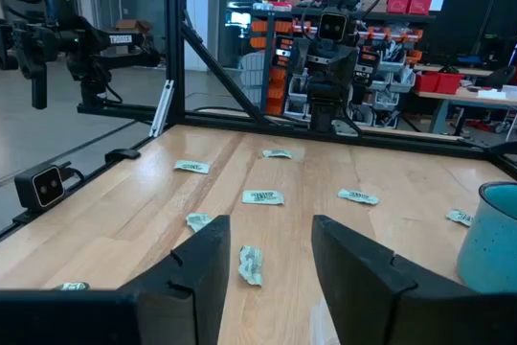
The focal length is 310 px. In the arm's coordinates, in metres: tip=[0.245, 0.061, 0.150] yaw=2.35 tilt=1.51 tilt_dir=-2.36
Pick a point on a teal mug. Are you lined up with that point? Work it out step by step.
Teal mug: pixel (501, 259)
Spot straight below the gripper: below the picture
Offset right in the picture ≈ 0.231 m
Offset up in the picture ≈ 0.132 m
Picture right, in the arm's axes = (cos(yaw), sin(yaw)) = (cos(2.35), sin(2.35)) = (-0.703, 0.711)
Picture up, in the arm's axes = (-sin(yaw), cos(yaw)) = (-0.711, -0.703)
Move = offset right * picture right + offset up * picture up = 0.231 * (-0.703, 0.711) + 0.132 * (-0.711, -0.703) = (-0.256, 0.071) m
Goal = tip + move = (0.245, 0.061) + (-0.256, 0.071) = (-0.011, 0.132) m
Length of the move = sqrt((-0.256)^2 + 0.071^2) = 0.266 m
Lined up (within 0.02 m)? 0.266 >= 0.02, so no
